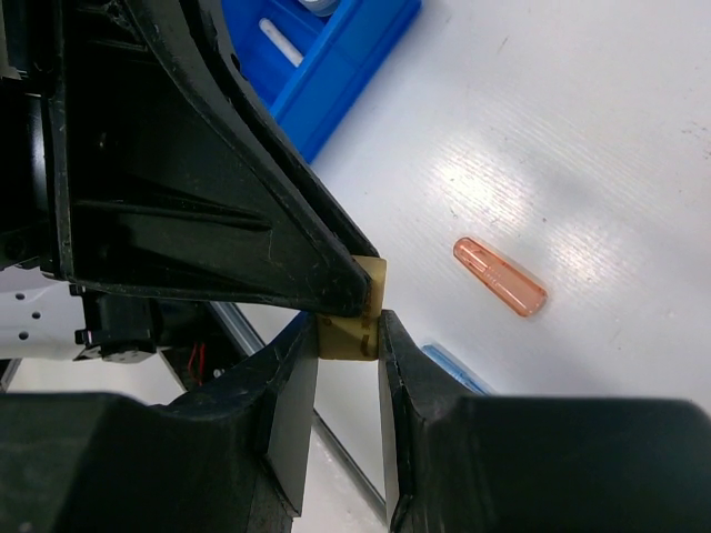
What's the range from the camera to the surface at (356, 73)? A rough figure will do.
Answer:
0.43 meters
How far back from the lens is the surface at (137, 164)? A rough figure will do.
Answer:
0.12 meters
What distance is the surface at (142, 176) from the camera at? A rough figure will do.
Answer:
0.12 meters
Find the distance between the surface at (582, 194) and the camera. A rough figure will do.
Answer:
0.33 meters
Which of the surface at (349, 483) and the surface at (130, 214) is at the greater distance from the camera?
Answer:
the surface at (349, 483)
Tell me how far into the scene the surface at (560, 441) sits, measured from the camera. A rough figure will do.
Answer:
0.03 meters
